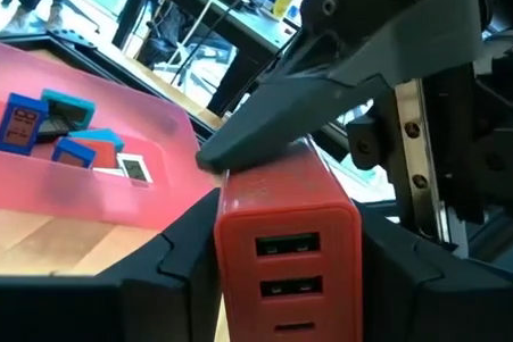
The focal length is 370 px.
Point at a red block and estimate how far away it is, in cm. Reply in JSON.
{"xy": [287, 240], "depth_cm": 7.0}
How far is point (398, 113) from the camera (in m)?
0.133
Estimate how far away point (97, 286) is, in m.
0.035
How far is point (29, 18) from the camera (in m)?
2.427
